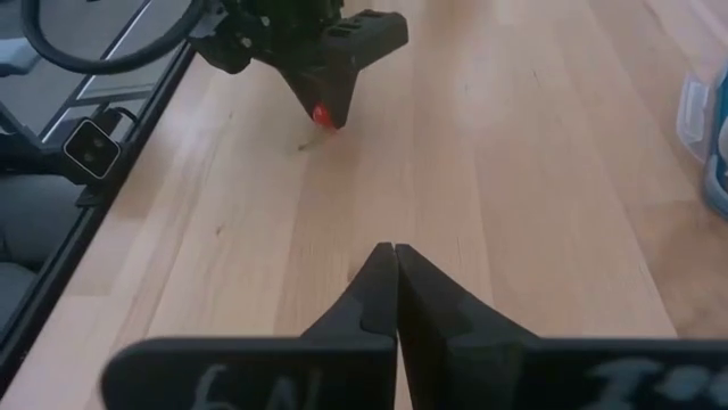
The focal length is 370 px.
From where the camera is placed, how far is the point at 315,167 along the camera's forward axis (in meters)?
0.328

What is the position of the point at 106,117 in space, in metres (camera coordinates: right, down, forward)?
(-0.261, -0.087, 0.372)

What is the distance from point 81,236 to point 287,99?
0.231 meters

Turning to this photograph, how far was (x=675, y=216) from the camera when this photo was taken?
243mm

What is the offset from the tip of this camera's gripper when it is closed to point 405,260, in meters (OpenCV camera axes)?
(0.000, -0.004, -0.016)

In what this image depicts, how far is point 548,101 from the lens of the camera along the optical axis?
0.324m

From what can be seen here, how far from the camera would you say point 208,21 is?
0.261 m

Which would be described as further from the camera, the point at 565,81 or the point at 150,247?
the point at 565,81

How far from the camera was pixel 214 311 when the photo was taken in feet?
0.864

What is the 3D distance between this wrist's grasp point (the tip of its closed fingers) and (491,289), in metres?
0.152

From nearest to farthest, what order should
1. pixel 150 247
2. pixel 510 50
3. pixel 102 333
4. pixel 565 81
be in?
pixel 102 333 < pixel 150 247 < pixel 565 81 < pixel 510 50

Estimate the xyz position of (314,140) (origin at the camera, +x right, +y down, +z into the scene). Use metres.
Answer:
(-0.046, -0.060, 0.349)

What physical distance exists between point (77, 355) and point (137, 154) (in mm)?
205

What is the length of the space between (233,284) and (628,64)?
1.281ft

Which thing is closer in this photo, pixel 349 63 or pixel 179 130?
pixel 349 63

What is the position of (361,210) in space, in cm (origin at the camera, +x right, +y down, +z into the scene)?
(-0.2, 0.5, 29.3)

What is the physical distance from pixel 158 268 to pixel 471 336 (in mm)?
300

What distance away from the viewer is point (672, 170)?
0.263 meters

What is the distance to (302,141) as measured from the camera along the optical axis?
1.152 ft

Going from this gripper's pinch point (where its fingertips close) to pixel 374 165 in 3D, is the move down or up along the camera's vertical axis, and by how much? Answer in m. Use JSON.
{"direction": "up", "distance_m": 0.051}

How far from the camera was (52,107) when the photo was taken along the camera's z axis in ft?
7.323

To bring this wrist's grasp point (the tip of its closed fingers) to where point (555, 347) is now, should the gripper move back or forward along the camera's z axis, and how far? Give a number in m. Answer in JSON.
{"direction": "back", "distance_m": 0.074}

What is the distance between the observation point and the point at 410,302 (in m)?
0.087

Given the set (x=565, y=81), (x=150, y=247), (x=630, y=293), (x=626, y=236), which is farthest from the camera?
(x=565, y=81)

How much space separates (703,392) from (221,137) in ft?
1.296

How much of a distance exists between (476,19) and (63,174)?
44.9 centimetres

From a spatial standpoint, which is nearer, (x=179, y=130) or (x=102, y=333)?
(x=102, y=333)
